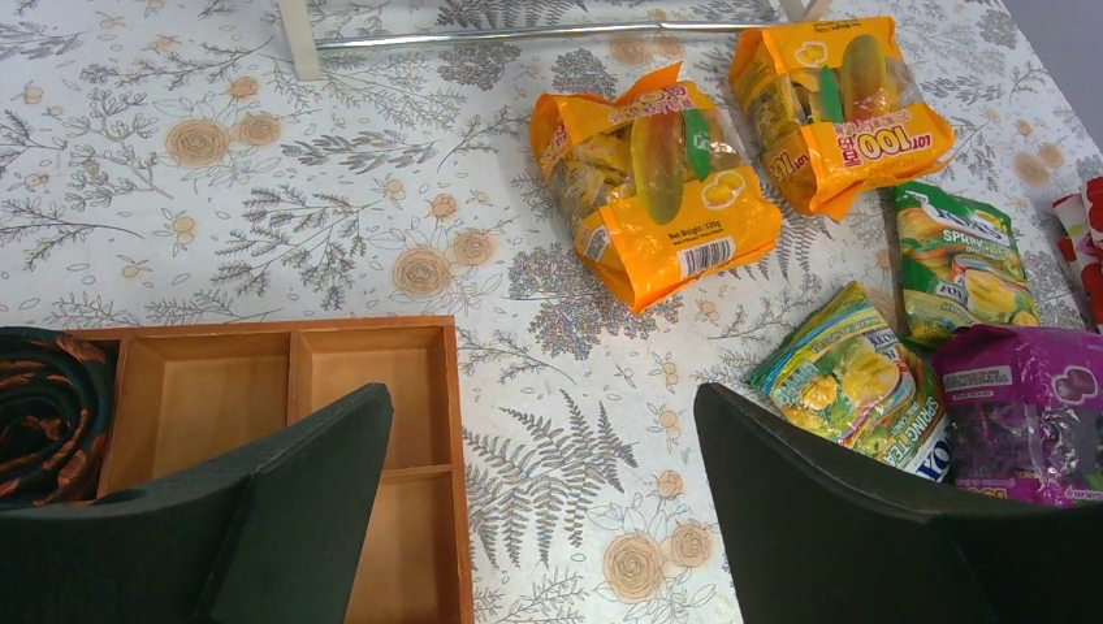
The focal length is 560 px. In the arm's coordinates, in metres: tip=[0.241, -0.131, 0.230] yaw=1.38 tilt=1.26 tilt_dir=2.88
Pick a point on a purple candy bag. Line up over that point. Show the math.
Purple candy bag: at (1020, 373)
Where the gripper would land: (475, 476)
Error right in the picture ~ 0.346 m
Error up in the picture ~ 0.064 m
Picture right, in the arm's axes = (cos(yaw), sin(yaw)) = (cos(1.38), sin(1.38)) = (0.190, 0.982)
Picture up, in the arm's axes = (-sin(yaw), cos(yaw)) = (-0.982, 0.190)
Move = error right * picture right + error up * picture up = 0.346 * (0.190, 0.982) + 0.064 * (-0.982, 0.190) = (0.003, 0.352) m
Goal = tip + move = (0.241, -0.131) + (0.003, 0.352) = (0.244, 0.221) m
Length of the move = sqrt(0.003**2 + 0.352**2) = 0.352 m
Already lined up (within 0.02 m)? 0.352 >= 0.02, so no
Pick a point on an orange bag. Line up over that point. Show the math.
Orange bag: at (667, 211)
Where the gripper would land: (475, 476)
Error right in the picture ~ 0.113 m
Error up in the picture ~ 0.168 m
Picture right, in the arm's axes = (cos(yaw), sin(yaw)) = (cos(1.38), sin(1.38)) = (0.190, 0.982)
Picture up, in the arm's axes = (-sin(yaw), cos(yaw)) = (-0.982, 0.190)
Move = error right * picture right + error up * picture up = 0.113 * (0.190, 0.982) + 0.168 * (-0.982, 0.190) = (-0.144, 0.143) m
Goal = tip + move = (0.241, -0.131) + (-0.144, 0.143) = (0.097, 0.012) m
Length of the move = sqrt((-0.144)**2 + 0.143**2) = 0.203 m
Already lined up (within 0.02 m)? 0.203 >= 0.02, so no
